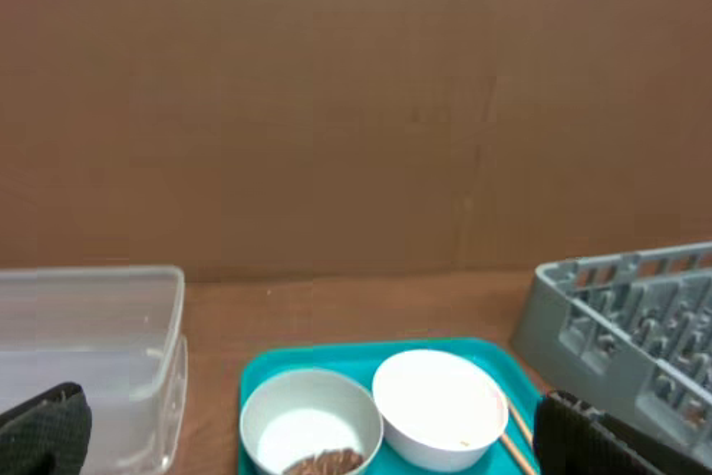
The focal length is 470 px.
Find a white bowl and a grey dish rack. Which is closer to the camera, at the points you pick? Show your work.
White bowl: pixel (442, 401), depth ≈ 46.7 cm
Grey dish rack: pixel (649, 359), depth ≈ 40.6 cm
Depths: 40.6 < 46.7
Closer to the camera: grey dish rack
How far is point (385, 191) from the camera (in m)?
0.642
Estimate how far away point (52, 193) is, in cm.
58.5
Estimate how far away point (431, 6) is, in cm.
53.8
